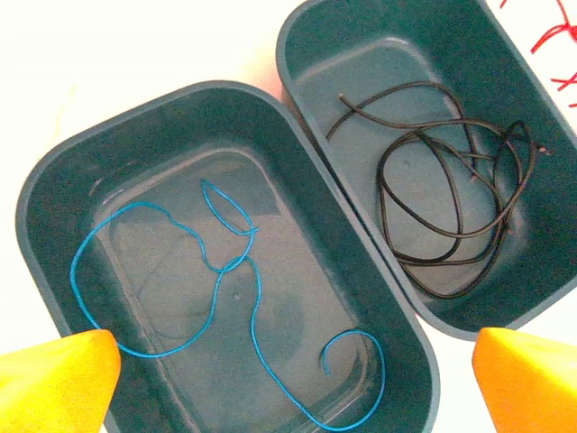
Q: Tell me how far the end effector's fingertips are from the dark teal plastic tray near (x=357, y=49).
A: 10.8 in.
